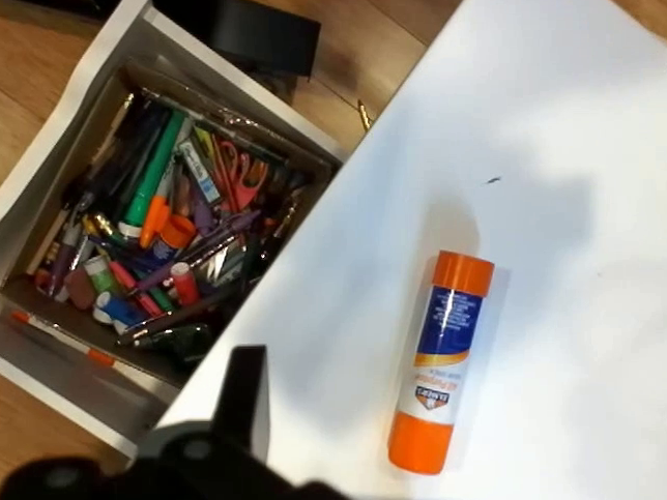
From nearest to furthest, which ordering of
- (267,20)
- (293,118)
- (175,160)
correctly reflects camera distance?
1. (293,118)
2. (175,160)
3. (267,20)

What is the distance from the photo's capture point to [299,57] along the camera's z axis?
99.6 centimetres

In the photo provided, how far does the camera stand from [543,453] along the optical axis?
380mm

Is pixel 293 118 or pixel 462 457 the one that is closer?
pixel 462 457

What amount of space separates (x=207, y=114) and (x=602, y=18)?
40.9cm

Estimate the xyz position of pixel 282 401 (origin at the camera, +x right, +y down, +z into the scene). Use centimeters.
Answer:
(-2.5, 7.4, 36.8)

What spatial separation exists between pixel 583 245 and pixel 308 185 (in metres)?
0.374

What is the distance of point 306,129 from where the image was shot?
0.658 metres

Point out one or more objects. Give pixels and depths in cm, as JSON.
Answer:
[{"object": "white desk worktop", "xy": [613, 120], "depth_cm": 37.8}, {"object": "paper glue stick", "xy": [440, 358], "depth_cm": 35.2}, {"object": "drawer", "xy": [11, 195], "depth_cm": 63.0}]

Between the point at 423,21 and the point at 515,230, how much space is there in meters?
0.818

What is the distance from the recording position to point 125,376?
0.765 m

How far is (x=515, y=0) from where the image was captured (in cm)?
37.2

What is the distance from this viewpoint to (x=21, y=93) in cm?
107.0

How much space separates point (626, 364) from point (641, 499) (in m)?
0.071

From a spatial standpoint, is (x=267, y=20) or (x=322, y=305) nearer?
(x=322, y=305)

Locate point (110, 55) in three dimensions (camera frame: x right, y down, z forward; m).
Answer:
(-0.181, -0.158, 0.626)

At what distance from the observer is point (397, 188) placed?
1.218 ft

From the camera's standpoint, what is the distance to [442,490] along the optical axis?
14.81 inches
